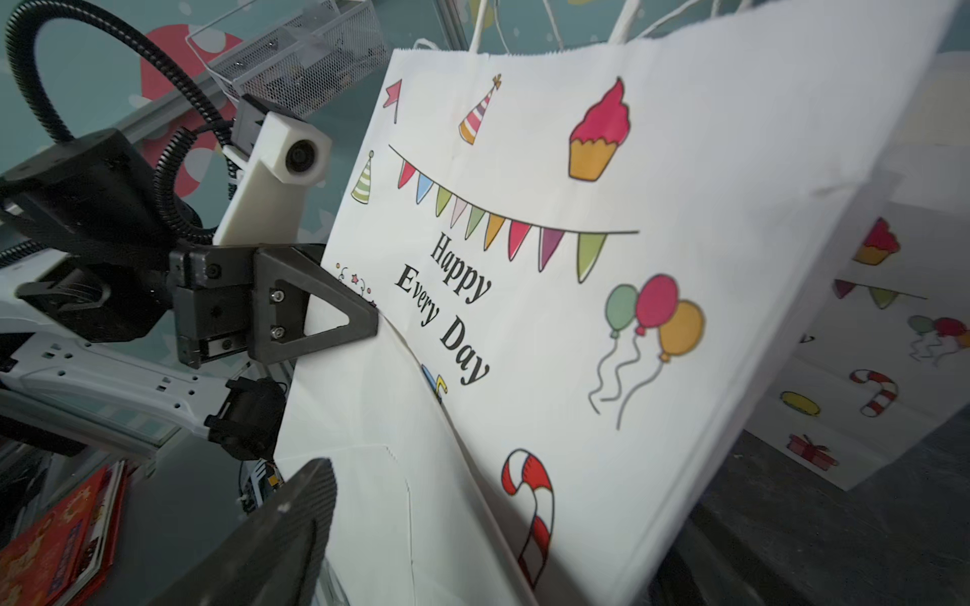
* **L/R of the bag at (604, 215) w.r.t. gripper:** Right
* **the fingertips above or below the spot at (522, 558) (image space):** Above
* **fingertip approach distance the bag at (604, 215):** 0.03 m
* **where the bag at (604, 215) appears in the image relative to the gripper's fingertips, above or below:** Above
